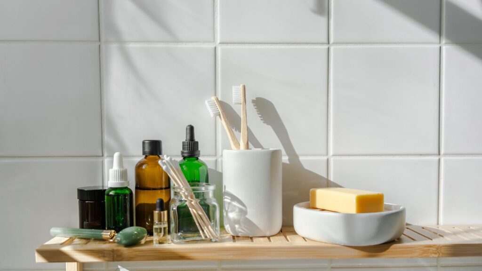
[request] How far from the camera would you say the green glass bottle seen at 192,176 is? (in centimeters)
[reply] Approximately 75.0 centimeters.
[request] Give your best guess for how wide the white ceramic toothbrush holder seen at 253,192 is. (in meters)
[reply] Probably around 0.073 meters.
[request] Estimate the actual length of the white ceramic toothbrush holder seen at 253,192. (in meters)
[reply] I'd put the white ceramic toothbrush holder seen at 253,192 at 0.108 meters.
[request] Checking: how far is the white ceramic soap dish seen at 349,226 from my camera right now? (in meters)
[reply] Roughly 0.658 meters from the viewpoint.
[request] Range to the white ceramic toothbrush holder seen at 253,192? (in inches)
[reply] About 27.8 inches.
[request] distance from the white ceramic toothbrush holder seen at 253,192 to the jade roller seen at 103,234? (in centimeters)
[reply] roughly 18.9 centimeters
